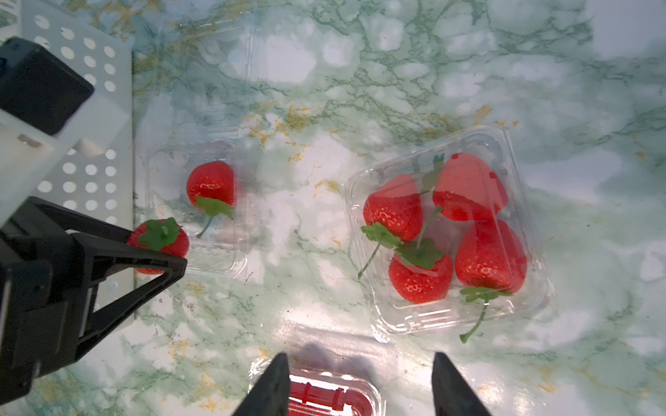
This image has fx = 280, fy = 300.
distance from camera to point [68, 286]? ~165 mm
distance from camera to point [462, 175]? ~158 mm
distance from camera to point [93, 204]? ~274 mm
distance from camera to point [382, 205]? ~173 mm
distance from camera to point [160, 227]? ~228 mm
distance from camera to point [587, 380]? ~164 mm
